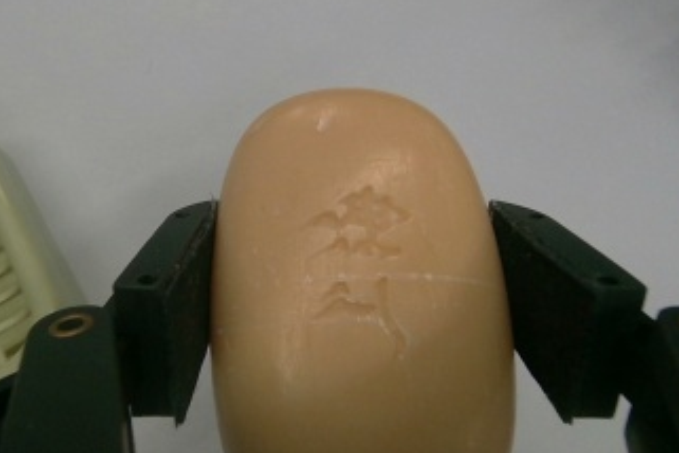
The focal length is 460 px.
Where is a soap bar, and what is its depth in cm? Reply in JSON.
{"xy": [362, 343], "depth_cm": 7.1}
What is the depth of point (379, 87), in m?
0.228
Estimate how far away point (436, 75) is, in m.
0.235
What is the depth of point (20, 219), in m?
0.149
